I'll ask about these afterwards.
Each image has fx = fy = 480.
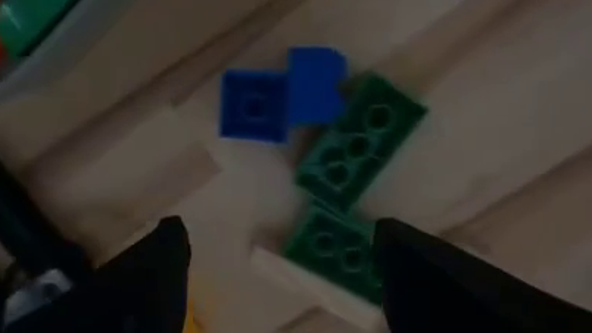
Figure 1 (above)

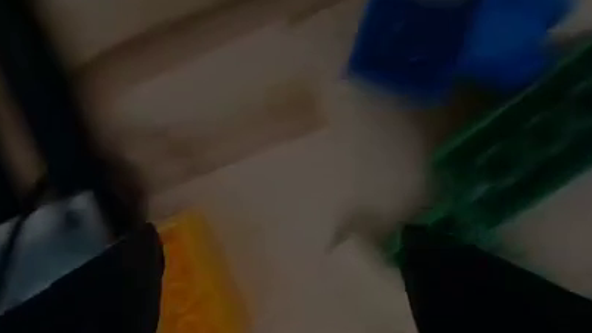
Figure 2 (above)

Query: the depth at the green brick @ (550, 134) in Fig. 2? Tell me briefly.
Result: 15.6 cm or so.
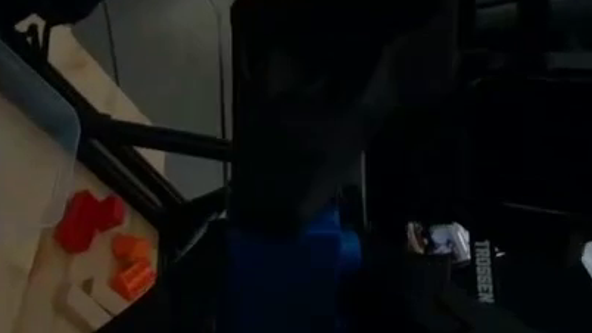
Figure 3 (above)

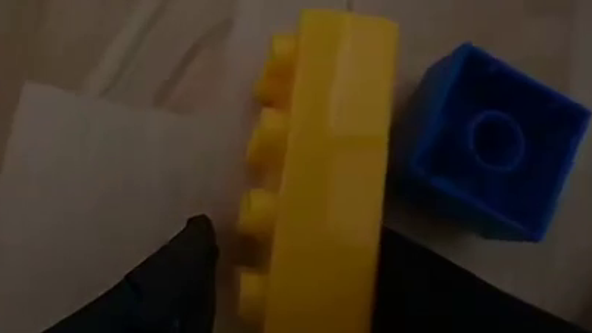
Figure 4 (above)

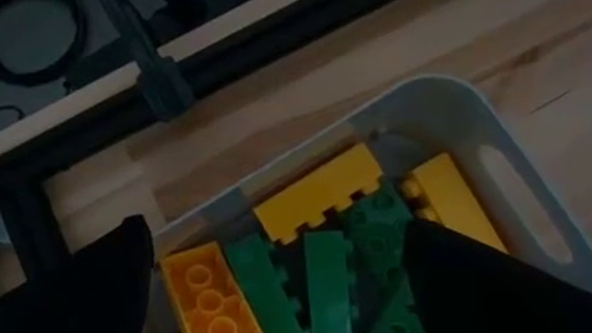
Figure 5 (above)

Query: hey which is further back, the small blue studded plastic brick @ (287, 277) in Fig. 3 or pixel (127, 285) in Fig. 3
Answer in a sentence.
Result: It's pixel (127, 285) in Fig. 3.
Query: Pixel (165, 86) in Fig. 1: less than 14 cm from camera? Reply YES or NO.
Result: NO.
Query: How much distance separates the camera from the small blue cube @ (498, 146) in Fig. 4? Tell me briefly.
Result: About 10.9 cm.
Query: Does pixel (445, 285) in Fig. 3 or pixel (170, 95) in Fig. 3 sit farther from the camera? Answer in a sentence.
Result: That would be pixel (170, 95) in Fig. 3.
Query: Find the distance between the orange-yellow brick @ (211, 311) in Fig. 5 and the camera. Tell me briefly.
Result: Close to 22.0 cm.
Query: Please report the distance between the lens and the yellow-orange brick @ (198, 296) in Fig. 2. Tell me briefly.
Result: About 19.6 cm.
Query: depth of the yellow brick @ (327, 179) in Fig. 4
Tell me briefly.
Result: 8.9 cm.
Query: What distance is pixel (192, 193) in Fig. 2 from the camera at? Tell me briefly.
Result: 20.8 cm, roughly.
